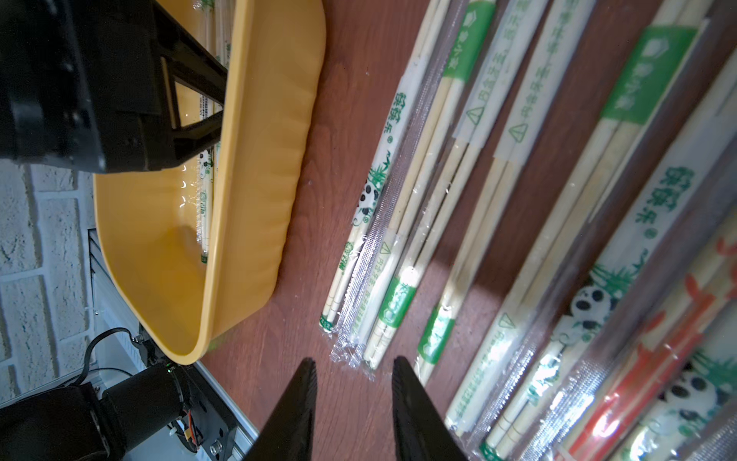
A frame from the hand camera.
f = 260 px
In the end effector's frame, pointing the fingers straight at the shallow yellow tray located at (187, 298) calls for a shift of 14.5cm to the left and 5.7cm down.
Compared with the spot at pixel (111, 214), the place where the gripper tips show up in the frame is lower.
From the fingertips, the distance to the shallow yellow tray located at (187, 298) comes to 18.8cm.
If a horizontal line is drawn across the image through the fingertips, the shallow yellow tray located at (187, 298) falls above it.
